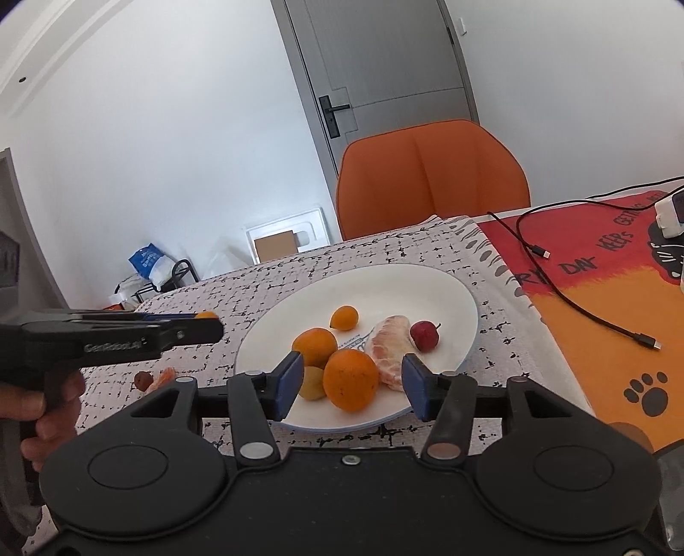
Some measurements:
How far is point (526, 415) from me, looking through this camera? 0.065 m
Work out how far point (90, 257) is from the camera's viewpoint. 1.895 m
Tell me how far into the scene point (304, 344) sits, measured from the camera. 0.260 m
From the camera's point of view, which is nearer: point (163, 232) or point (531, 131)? point (531, 131)
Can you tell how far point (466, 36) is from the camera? 1.152 m
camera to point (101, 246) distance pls 1.853 m
